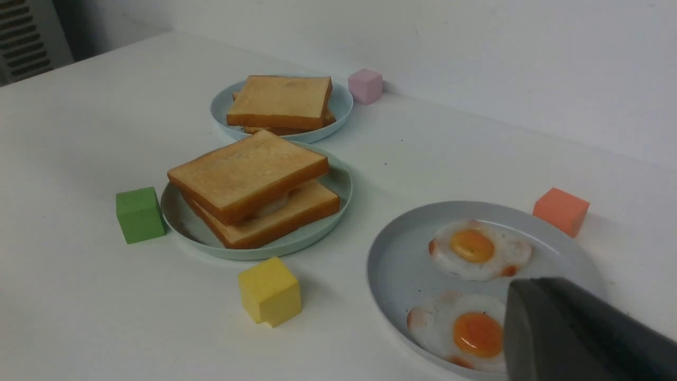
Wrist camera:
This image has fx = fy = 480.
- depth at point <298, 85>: 649 millimeters
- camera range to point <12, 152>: 592 millimeters
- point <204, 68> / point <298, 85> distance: 232 millimeters
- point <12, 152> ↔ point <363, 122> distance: 438 millimeters
